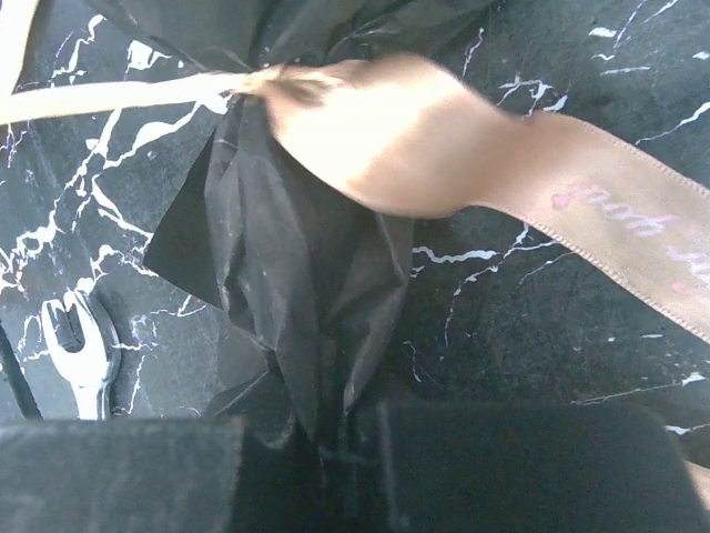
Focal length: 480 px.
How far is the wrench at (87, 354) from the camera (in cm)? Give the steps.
Actual span ≈ 5.7 cm
Endpoints: (63, 298), (109, 406)
Span in the image = √((109 − 63)² + (406 − 298)²) = 117 px
Depth = focal length × actual span ÷ span in the image = 480 × 5.7 ÷ 117 = 23.4 cm
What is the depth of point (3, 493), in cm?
3.1
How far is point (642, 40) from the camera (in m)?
0.100
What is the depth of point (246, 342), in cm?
9.2
